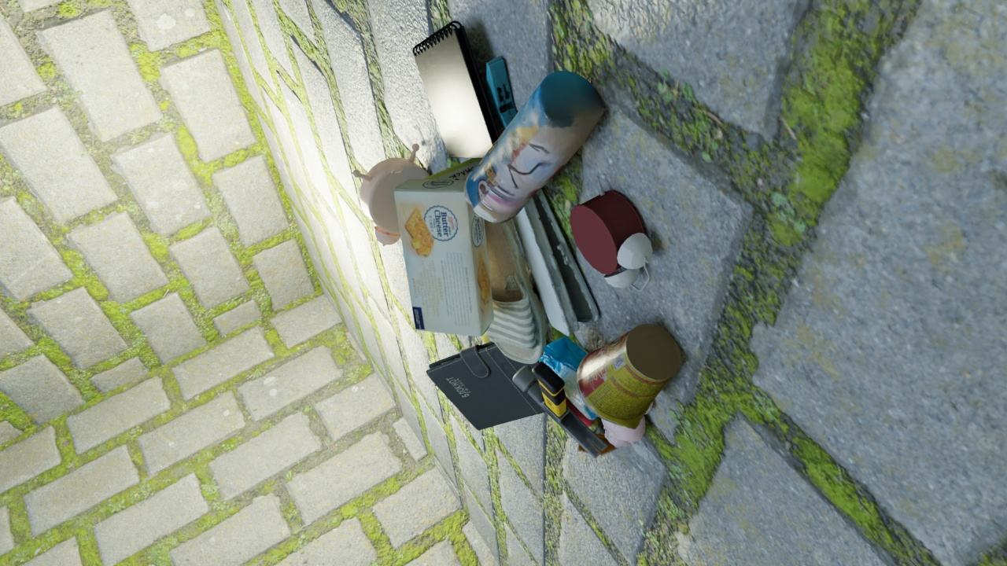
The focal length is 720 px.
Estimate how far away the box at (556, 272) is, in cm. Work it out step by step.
Opposite edges: (525, 206), (577, 328)
True span: about 17.9 cm
Span in the image = sqrt((577 - 525)^2 + (328 - 206)^2) = 133 px
Depth = focal length * true span / span in the image = 720 * 17.9 / 133 = 96.9 cm
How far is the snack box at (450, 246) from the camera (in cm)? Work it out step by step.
Opposite edges: (435, 178), (458, 336)
True span: about 21.5 cm
Span in the image = sqrt((458 - 435)^2 + (336 - 178)^2) = 160 px
Depth = focal length * true span / span in the image = 720 * 21.5 / 160 = 96.8 cm
